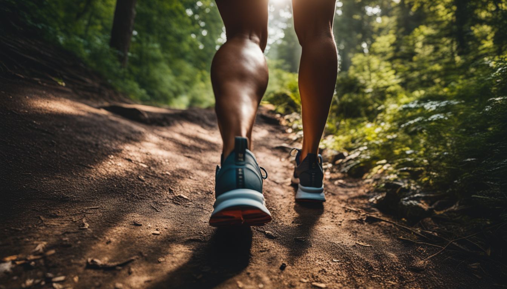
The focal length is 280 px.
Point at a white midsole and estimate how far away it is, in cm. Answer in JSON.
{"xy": [240, 200], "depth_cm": 41.3}
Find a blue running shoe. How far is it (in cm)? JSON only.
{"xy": [240, 190], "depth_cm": 42.4}
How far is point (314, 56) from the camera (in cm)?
63.2
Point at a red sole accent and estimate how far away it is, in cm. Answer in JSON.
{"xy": [240, 217], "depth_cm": 44.9}
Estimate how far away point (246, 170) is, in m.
0.443
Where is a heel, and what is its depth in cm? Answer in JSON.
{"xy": [240, 209], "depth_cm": 42.0}
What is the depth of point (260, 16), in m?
0.587
